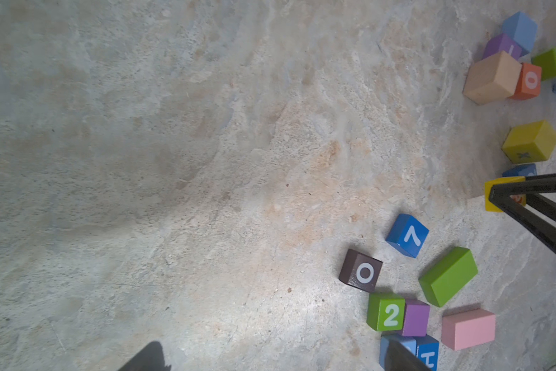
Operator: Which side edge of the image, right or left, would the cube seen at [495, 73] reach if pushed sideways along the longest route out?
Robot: left
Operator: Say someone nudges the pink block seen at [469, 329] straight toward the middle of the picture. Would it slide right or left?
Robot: left
